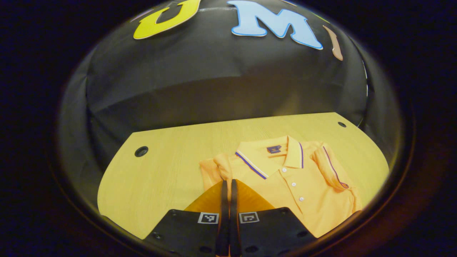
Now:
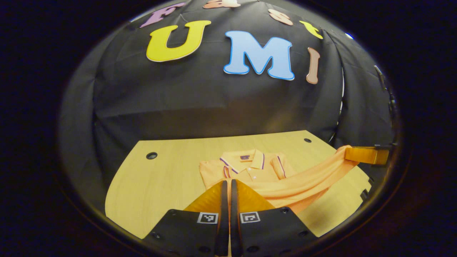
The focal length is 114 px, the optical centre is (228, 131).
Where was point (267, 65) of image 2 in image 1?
[288, 30]
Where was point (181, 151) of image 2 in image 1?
[178, 144]
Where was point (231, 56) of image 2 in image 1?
[239, 19]
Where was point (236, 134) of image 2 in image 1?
[256, 116]
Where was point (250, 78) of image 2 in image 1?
[270, 41]
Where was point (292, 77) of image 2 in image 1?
[320, 47]
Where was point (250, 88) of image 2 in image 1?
[271, 53]
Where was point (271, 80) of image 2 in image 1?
[297, 45]
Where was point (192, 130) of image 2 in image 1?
[195, 112]
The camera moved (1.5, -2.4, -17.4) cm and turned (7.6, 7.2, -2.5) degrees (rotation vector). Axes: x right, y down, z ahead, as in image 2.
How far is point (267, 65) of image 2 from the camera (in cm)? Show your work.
Match in image 1: (288, 30)
Lens distortion: too large to triangulate
Depth by eye ≈ 46.4 cm
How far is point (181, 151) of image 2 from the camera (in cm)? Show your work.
Match in image 1: (178, 144)
Lens distortion: too large to triangulate
Depth by eye ≈ 47.6 cm
